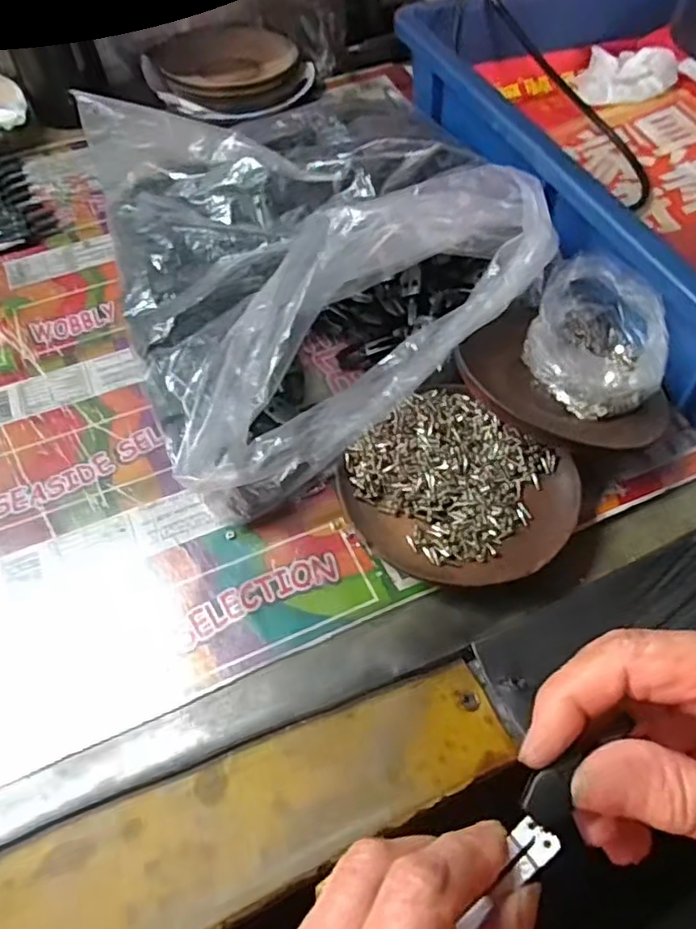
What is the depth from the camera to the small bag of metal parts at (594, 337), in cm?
34.4
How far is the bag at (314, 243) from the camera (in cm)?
37.5
